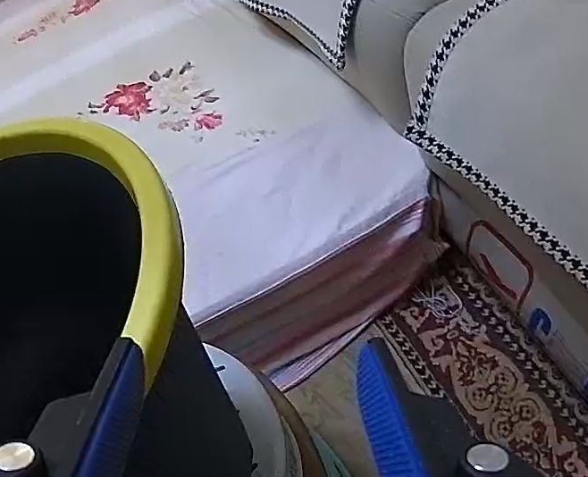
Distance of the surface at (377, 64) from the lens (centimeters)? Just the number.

80

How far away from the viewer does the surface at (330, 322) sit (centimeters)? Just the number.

89

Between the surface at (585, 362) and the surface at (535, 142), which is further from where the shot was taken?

surface at (585, 362)

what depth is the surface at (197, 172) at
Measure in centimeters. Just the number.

95

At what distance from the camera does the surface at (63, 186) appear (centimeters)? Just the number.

28

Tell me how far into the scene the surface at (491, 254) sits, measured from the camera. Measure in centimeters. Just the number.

79

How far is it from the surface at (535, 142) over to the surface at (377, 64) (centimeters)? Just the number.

33

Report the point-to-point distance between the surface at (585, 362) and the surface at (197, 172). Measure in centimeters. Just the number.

70

